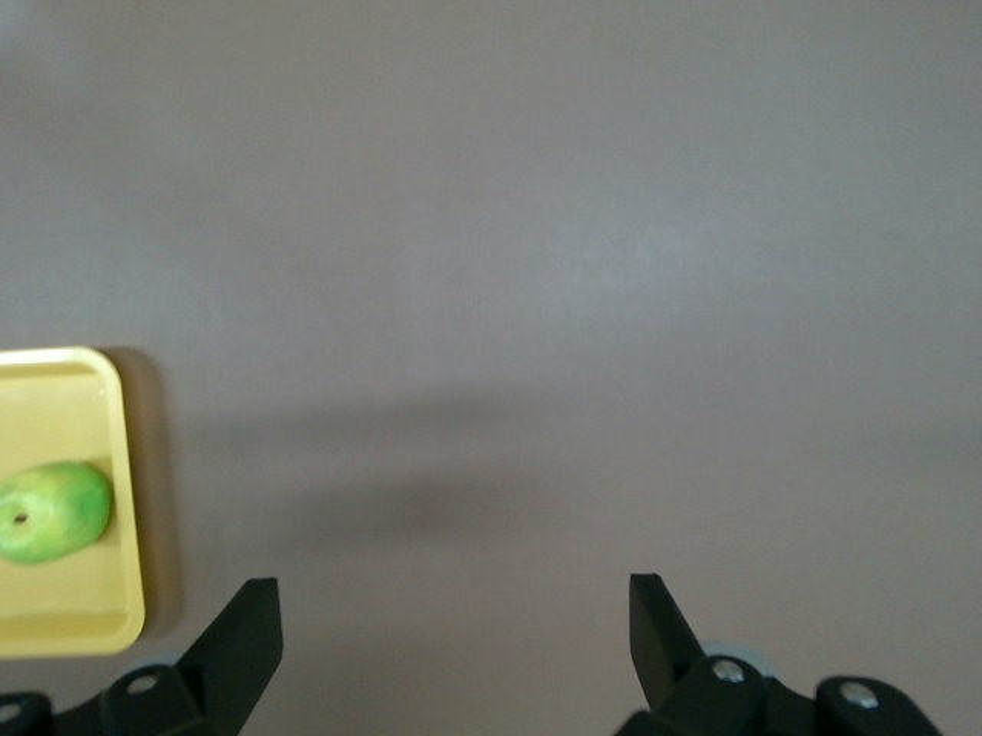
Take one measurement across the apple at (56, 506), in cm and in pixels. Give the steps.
Actual size ≈ 7.6 cm
Opposite edges: (56, 462), (56, 558)
Size in the image = 558 - 462 = 96 px
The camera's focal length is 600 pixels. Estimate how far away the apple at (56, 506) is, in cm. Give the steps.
Distance = focal length × actual size / size in the image = 600 × 7.6 / 96 = 47.5 cm
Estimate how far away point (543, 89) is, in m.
0.47
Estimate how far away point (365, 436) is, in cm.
50.2
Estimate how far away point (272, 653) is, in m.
0.14
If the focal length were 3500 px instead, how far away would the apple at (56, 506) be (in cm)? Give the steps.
Distance = focal length × actual size / size in the image = 3500 × 7.6 / 96 = 277.1 cm
